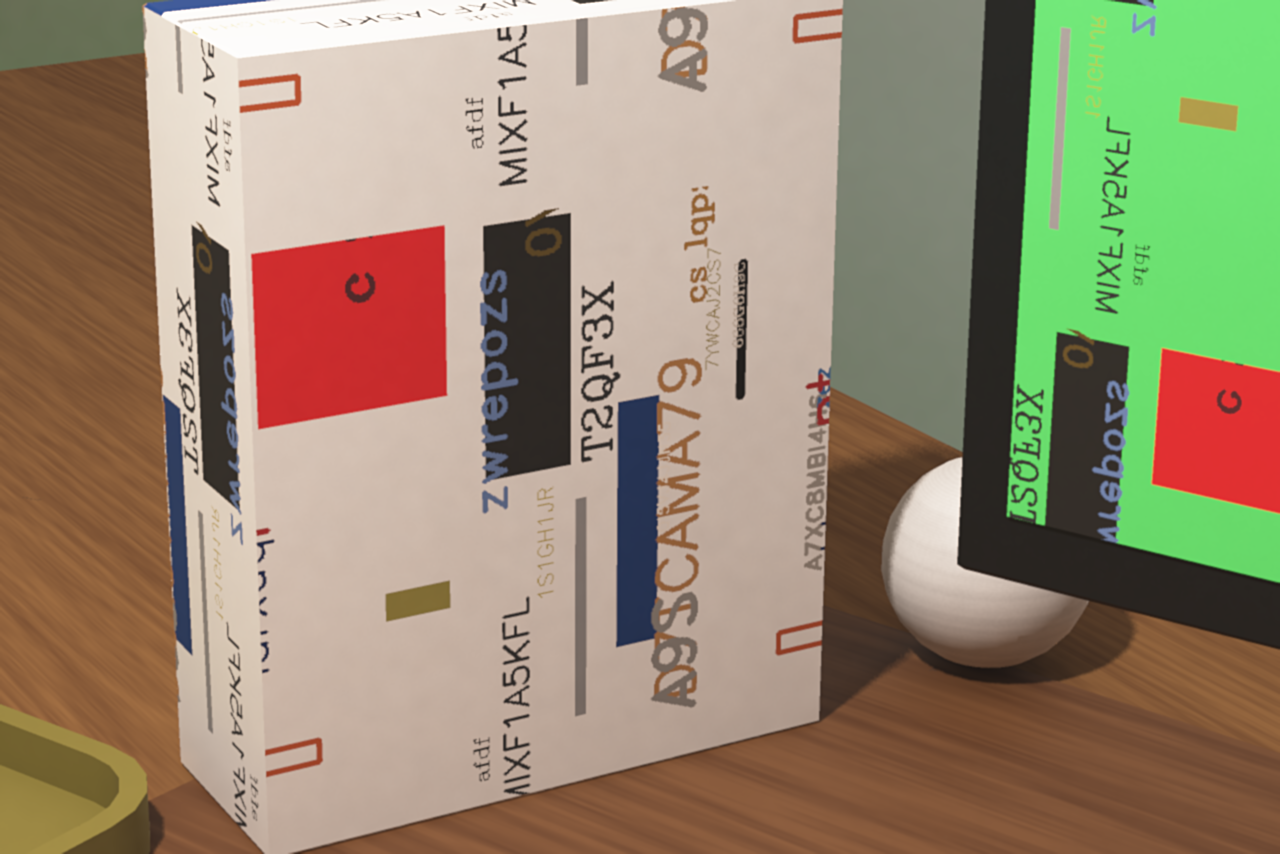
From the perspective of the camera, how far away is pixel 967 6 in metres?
1.28

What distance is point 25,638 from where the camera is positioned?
2.640 feet

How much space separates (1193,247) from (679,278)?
25.4 centimetres

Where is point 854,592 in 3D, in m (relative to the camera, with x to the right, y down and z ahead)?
(0.061, 0.047, 0.839)

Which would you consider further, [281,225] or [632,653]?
[632,653]

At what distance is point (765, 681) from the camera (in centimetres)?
74.6

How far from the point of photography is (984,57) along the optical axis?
464 millimetres

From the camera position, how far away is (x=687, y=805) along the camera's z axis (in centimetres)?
71.7

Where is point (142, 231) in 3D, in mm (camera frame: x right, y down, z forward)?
(-196, -77, 1163)

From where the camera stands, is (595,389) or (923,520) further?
(923,520)

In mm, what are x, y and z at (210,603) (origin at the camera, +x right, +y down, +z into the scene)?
(-101, 41, 695)

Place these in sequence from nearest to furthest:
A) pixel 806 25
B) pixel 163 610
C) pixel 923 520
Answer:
pixel 806 25 < pixel 923 520 < pixel 163 610

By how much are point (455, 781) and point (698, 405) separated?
0.352 ft

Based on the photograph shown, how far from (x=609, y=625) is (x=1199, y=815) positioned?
0.15 m

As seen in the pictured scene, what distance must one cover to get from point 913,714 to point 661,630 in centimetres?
8.0

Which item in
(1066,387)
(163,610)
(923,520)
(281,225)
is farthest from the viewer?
(163,610)

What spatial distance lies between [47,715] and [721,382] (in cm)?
19.8

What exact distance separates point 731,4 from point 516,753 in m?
0.19

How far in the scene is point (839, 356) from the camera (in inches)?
55.46

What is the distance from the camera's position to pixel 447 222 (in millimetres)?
659

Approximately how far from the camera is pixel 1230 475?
18.14 inches

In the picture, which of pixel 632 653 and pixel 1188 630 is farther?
pixel 1188 630

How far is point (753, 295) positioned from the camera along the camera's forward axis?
2.320 ft
